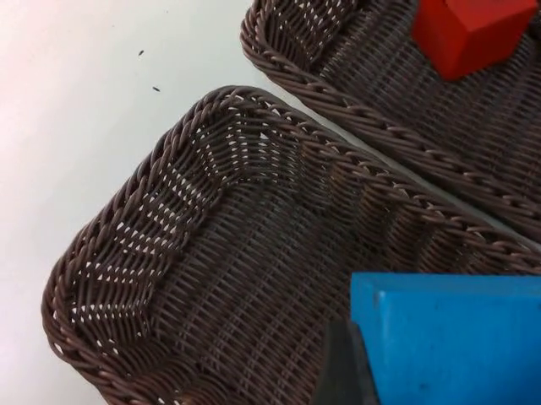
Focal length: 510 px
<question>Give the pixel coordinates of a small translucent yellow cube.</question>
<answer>There isn't a small translucent yellow cube in this view.</answer>
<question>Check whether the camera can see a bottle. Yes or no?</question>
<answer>No</answer>
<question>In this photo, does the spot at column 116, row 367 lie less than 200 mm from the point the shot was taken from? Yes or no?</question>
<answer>No</answer>
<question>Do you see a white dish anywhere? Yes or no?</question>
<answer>No</answer>
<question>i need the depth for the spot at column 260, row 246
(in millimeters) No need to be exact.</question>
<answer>336 mm</answer>
